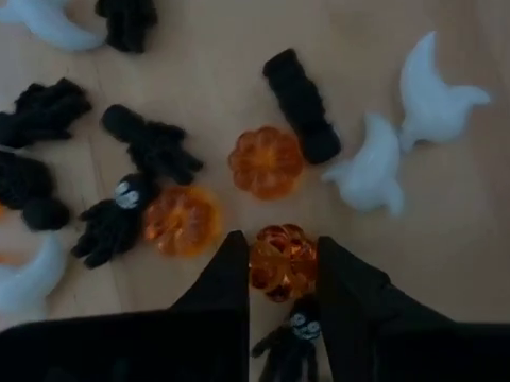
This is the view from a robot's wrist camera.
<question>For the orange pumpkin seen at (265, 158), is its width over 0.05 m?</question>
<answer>No.</answer>
